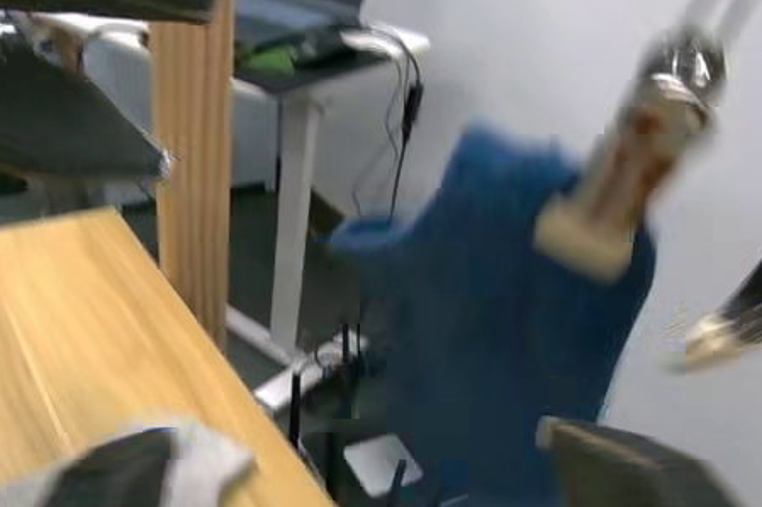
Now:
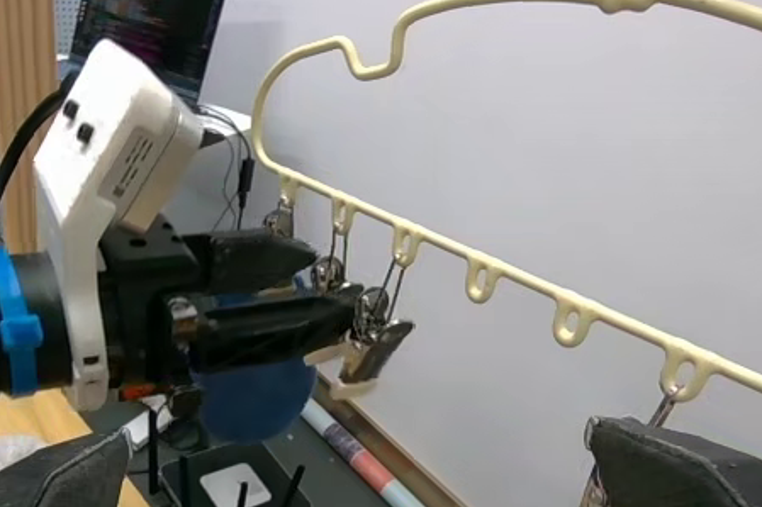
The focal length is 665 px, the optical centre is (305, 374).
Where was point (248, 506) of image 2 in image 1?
[403, 486]
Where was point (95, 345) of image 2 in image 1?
moved
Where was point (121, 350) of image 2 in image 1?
moved
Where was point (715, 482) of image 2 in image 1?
on the gripper
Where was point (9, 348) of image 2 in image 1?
moved
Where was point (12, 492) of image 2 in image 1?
on the gripper
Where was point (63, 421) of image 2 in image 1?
[231, 399]
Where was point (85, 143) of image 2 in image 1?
out of view
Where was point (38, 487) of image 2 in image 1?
on the gripper
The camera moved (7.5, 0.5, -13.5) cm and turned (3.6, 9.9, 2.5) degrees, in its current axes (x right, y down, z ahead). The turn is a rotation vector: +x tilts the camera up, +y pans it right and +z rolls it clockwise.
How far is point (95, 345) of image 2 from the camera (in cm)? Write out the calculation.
In image 1: it moved, so can't triangulate
Depth ≈ 20.5 cm
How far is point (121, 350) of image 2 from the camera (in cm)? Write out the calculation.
In image 1: it moved, so can't triangulate
Depth ≈ 21.6 cm
